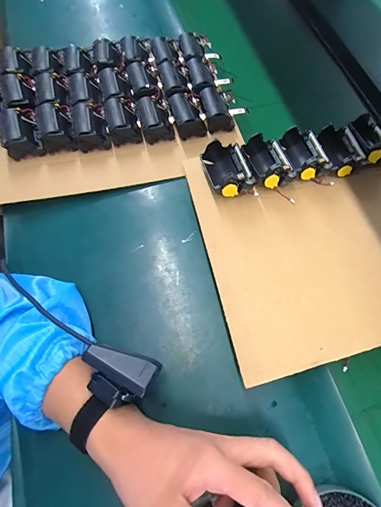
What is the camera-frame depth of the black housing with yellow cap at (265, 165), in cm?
41.5
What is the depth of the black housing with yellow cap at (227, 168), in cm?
40.4
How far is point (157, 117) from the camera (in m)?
0.476
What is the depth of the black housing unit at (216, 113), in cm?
51.4
